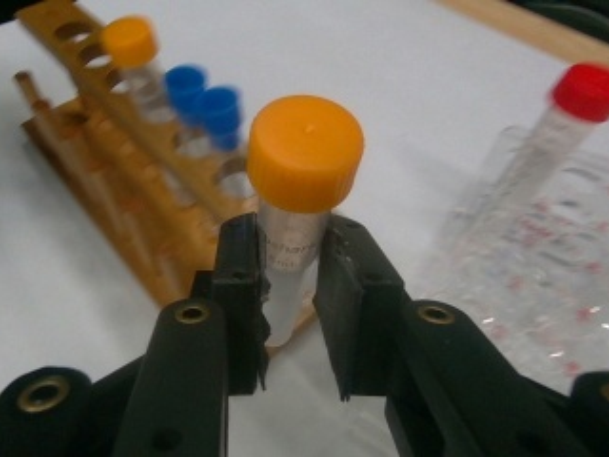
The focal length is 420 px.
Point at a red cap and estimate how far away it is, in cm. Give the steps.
Location: (589, 92)
Opposite edges: (574, 115), (607, 68)
Span in pixels = sqrt((607 - 574)^2 + (115 - 68)^2) = 57 px
Actual span ≈ 1.9 cm
Distance from the camera = focal length * actual span / span in pixels = 420 * 1.9 / 57 = 14.0 cm
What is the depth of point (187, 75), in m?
0.152
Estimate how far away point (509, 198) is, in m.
0.183
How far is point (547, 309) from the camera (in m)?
0.155
